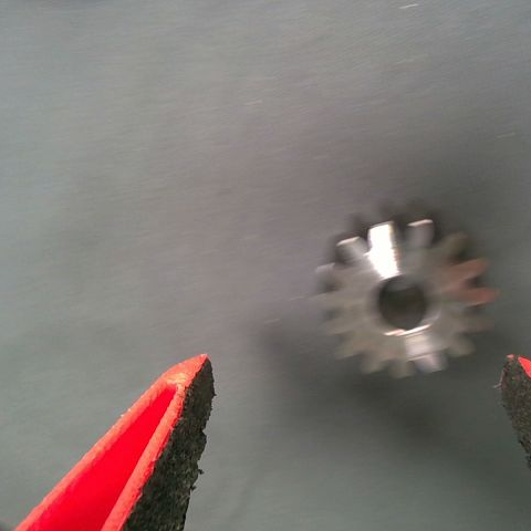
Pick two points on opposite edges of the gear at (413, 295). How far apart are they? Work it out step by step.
Actual size ~ 4.4 cm
Opposite edges: (328, 316), (470, 282)
Size in the image = sqrt((470 - 328)**2 + (316 - 282)**2) = 146 px
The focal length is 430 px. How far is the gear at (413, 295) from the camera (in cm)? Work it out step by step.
Depth = focal length * actual size / size in the image = 430 * 4.4 / 146 = 13.0 cm
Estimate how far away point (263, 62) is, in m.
0.111
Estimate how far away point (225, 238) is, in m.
0.130
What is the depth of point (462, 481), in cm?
15.3
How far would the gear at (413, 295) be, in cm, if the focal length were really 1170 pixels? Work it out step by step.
Depth = focal length * actual size / size in the image = 1170 * 4.4 / 146 = 35.3 cm
